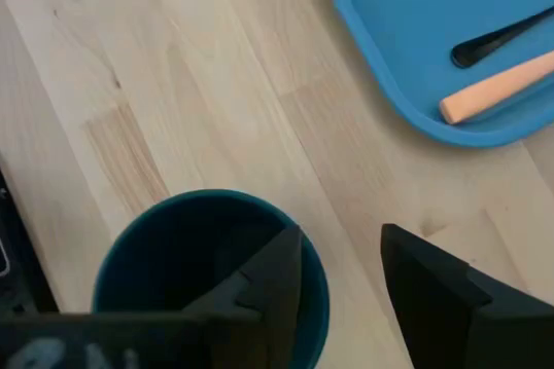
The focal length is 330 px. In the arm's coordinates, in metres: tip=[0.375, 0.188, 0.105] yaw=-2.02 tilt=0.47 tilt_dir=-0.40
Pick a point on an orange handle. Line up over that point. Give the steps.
Orange handle: at (460, 106)
Spot straight below the gripper: (333, 231)
Gap right in the image: about 0.083 m
Gap up in the image: about 0.082 m
Image right, in the arm's axes = (cos(yaw), sin(yaw)) = (cos(-2.02), sin(-2.02)) = (-0.434, -0.901)
Image up, in the arm's axes = (-sin(yaw), cos(yaw)) = (0.901, -0.434)
Move = gap right * image right + gap up * image up = 0.083 * (-0.434, -0.901) + 0.082 * (0.901, -0.434) = (0.038, -0.110) m
Target = tip + move = (0.375, 0.188) + (0.038, -0.110) = (0.413, 0.078) m
Length of the move = sqrt(0.038^2 + (-0.110)^2) = 0.116 m
Lined up already (within 0.02 m)? 0.116 >= 0.02, so no
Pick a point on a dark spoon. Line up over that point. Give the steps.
Dark spoon: at (474, 49)
Spot straight below the gripper: (333, 231)
Gap right in the image: about 0.100 m
Gap up in the image: about 0.127 m
Image right, in the arm's axes = (cos(yaw), sin(yaw)) = (cos(-2.02), sin(-2.02)) = (-0.434, -0.901)
Image up, in the arm's axes = (-sin(yaw), cos(yaw)) = (0.901, -0.434)
Move = gap right * image right + gap up * image up = 0.100 * (-0.434, -0.901) + 0.127 * (0.901, -0.434) = (0.071, -0.145) m
Target = tip + move = (0.375, 0.188) + (0.071, -0.145) = (0.446, 0.043) m
Length of the move = sqrt(0.071^2 + (-0.145)^2) = 0.161 m
Lined up already (within 0.02 m)? 0.161 >= 0.02, so no
